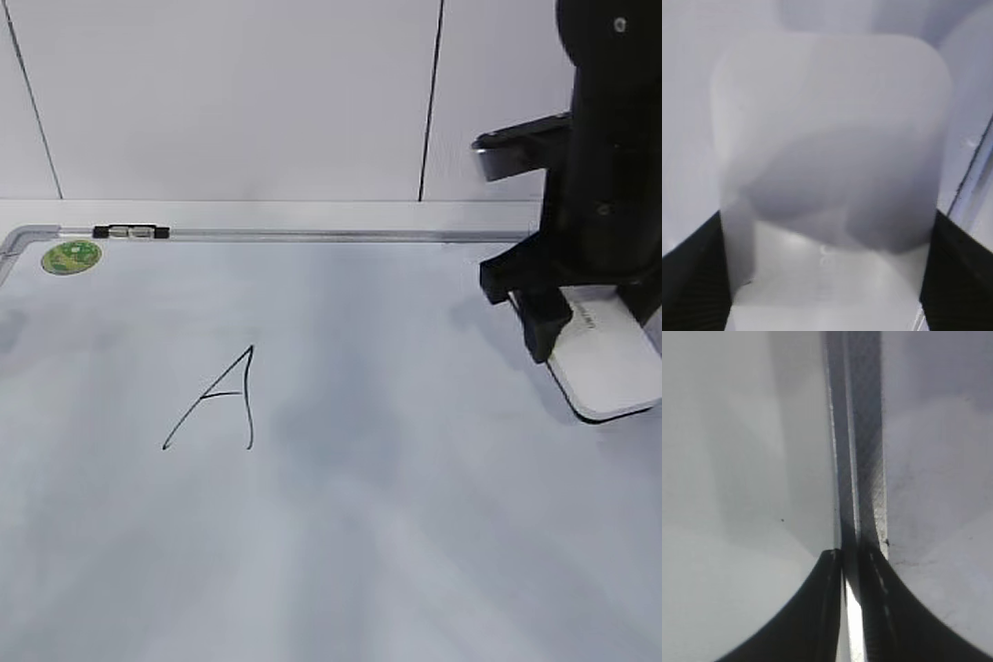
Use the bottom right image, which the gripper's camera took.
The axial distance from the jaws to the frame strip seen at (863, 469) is 0.3 in.
